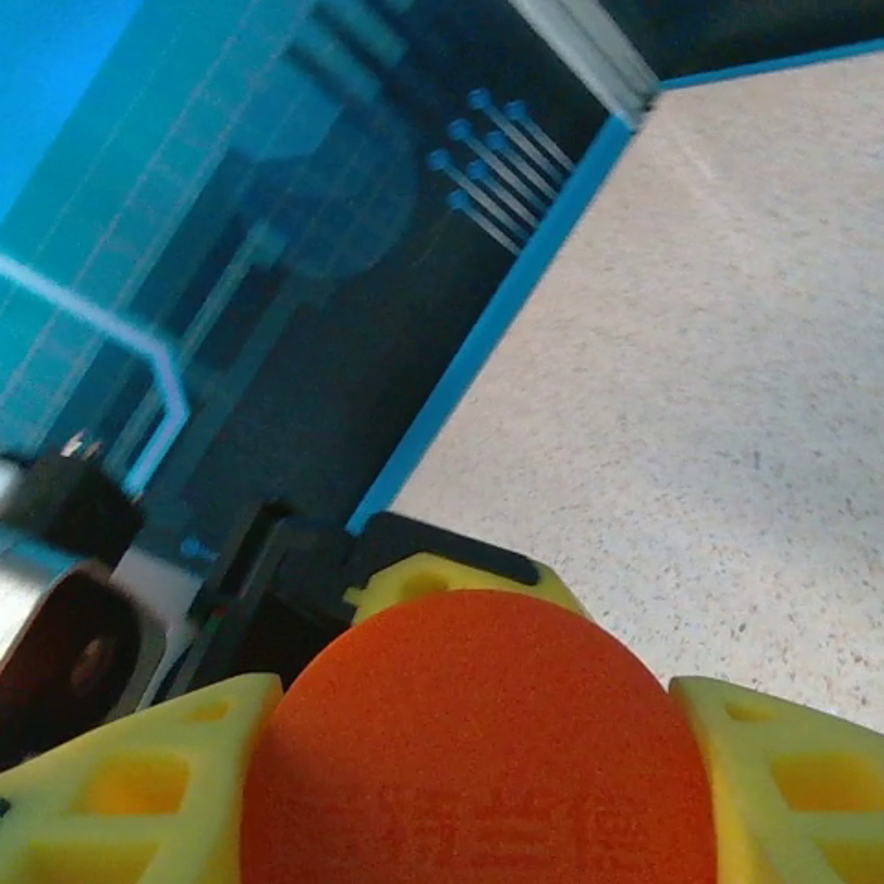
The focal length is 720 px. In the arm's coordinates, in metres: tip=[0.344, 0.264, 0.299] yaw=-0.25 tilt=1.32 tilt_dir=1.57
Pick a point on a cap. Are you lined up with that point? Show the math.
Cap: pixel (468, 756)
Where the gripper would land if it went straight down: (481, 717)
Gap right in the picture: about 0.011 m
Gap up in the picture: about -0.012 m
Picture right, in the arm's axes = (cos(yaw), sin(yaw)) = (cos(-0.25), sin(-0.25)) = (0.969, -0.247)
Picture up, in the arm's axes = (-sin(yaw), cos(yaw)) = (0.247, 0.969)
Move = gap right * picture right + gap up * picture up = 0.011 * (0.969, -0.247) + (-0.012) * (0.247, 0.969) = (0.008, -0.014) m
Target = tip + move = (0.344, 0.264) + (0.008, -0.014) = (0.352, 0.250) m
Distance to move = sqrt(0.008^2 + (-0.014)^2) = 0.016 m
Lined up (within 0.02 m)? 0.016 < 0.02, so yes
